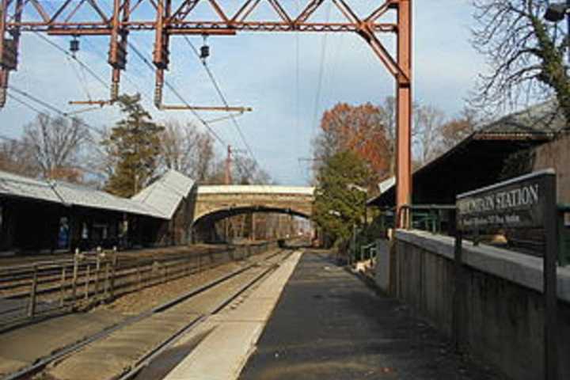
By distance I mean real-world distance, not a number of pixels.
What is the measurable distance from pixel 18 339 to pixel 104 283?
612 cm

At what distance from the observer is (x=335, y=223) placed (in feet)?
153

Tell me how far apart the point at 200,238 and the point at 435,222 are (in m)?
65.1

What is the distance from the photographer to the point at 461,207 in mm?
8141

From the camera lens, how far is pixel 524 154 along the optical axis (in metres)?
14.2

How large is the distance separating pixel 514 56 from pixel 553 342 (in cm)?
1474

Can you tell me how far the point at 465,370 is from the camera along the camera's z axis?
741 centimetres

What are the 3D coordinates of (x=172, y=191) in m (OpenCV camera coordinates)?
(-10.62, 0.19, 55.41)

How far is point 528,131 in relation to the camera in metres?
13.9

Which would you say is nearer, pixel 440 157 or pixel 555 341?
pixel 555 341

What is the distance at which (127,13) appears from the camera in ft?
58.5

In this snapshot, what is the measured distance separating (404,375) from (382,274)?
38.0 ft

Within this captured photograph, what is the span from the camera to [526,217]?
5559 mm

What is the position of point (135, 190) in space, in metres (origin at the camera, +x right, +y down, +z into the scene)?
(-15.77, 0.04, 61.75)

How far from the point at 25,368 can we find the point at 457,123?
57.0 m

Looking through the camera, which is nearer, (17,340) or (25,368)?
(25,368)

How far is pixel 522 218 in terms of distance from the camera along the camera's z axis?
18.5 ft

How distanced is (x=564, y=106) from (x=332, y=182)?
31.8m

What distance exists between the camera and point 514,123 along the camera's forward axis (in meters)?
15.1

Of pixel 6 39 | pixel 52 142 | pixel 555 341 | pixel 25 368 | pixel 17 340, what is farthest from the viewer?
pixel 52 142

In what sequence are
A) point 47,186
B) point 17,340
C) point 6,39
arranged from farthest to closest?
point 47,186, point 6,39, point 17,340

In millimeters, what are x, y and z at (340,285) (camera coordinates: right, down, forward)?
(2070, 3538, 21672)
